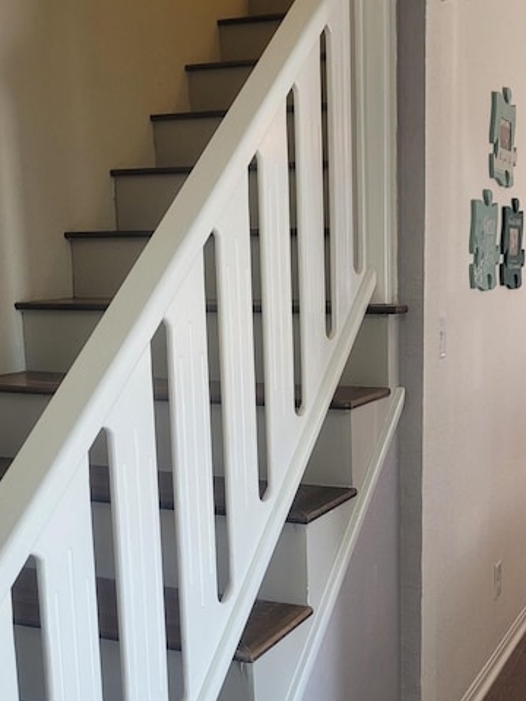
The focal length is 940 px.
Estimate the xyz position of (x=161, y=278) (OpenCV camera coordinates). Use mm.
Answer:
(-141, -100, 1348)

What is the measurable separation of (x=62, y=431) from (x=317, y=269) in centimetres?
83

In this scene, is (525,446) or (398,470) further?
(525,446)

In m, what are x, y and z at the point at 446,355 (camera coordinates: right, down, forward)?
(0.50, 0.01, 2.54)

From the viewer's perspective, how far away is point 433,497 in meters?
2.37

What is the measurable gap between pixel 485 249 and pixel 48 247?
1261mm

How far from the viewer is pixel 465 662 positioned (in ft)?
9.41

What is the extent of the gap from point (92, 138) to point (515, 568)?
2.14 metres

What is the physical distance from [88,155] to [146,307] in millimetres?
1422

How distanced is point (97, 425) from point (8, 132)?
1.32 m

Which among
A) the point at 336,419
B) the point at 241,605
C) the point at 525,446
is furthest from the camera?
the point at 525,446

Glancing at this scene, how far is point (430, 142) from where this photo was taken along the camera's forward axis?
7.30 feet

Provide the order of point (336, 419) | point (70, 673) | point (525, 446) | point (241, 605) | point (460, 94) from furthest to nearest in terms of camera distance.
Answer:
point (525, 446)
point (460, 94)
point (336, 419)
point (241, 605)
point (70, 673)

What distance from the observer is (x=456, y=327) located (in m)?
2.65

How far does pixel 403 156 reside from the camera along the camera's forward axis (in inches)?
87.0

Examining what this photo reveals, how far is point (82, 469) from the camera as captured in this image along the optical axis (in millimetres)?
1200

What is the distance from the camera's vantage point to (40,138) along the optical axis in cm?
245

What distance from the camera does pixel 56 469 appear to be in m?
1.16

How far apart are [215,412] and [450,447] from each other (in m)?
0.93

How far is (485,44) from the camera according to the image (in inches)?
111

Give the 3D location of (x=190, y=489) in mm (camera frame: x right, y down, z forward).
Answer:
(-111, 216, 1449)

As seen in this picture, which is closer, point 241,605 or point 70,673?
point 70,673

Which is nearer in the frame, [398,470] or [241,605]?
[241,605]
